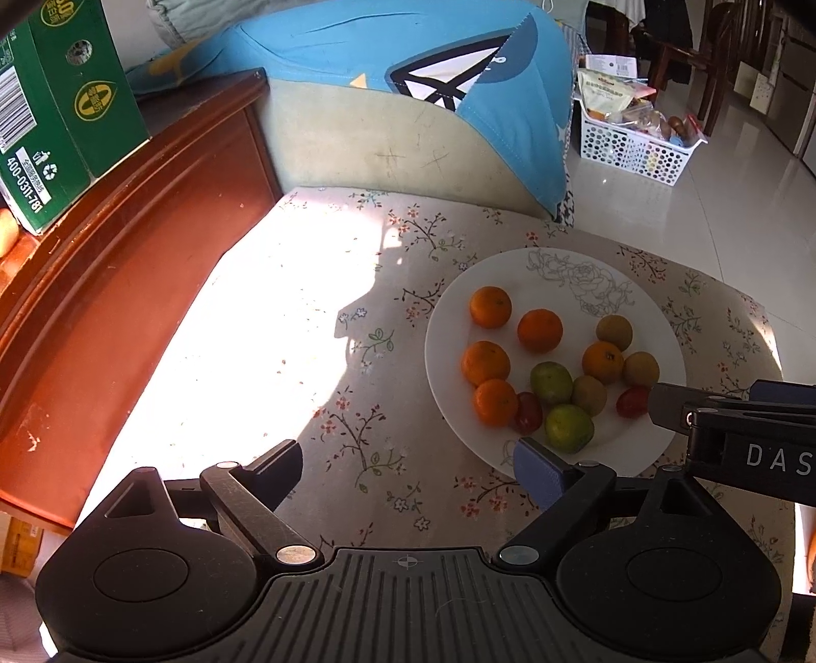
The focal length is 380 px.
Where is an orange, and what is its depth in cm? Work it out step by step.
Position in the image: (494, 397)
Endpoints: (495, 379), (495, 426)
Apparent size = 426 − 379 = 47 px
Physical size ≈ 2.9 cm
Depth = focal length × physical size / apparent size = 380 × 2.9 / 47 = 23.4 cm
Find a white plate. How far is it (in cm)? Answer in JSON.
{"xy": [570, 284], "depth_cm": 29.7}
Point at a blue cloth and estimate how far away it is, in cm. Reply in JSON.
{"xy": [519, 102], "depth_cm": 25.7}
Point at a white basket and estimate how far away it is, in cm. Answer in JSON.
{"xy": [630, 150], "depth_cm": 90.1}
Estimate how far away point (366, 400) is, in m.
0.27
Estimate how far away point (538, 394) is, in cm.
23.5
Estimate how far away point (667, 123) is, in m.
0.86
